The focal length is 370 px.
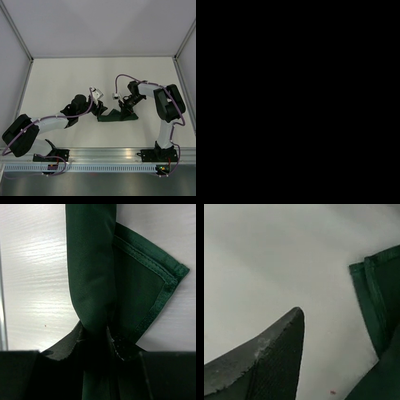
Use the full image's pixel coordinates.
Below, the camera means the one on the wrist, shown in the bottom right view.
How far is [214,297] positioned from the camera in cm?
27.1

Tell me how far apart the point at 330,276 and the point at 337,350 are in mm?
54

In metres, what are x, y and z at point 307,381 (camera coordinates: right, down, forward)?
(0.004, 0.052, 0.252)

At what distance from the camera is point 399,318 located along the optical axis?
25.5 centimetres

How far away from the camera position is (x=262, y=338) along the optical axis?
11.7 centimetres

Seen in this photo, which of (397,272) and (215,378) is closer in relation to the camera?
(215,378)

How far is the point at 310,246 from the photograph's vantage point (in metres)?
0.28

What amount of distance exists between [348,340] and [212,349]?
9.1cm

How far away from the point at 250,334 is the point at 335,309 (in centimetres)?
6.0

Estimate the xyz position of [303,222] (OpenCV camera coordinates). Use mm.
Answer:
(1, -62, 285)

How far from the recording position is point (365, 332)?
25.9 centimetres

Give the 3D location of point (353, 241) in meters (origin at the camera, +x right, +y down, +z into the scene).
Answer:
(0.039, -0.047, 0.279)

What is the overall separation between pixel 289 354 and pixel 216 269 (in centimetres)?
16.7

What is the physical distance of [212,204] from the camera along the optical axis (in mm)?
292

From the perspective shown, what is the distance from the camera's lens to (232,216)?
289 mm

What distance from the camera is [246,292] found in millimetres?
271

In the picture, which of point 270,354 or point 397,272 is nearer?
point 270,354

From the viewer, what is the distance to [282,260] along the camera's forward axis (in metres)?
0.28

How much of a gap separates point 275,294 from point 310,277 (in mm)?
28

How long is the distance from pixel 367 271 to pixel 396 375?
3.27 inches
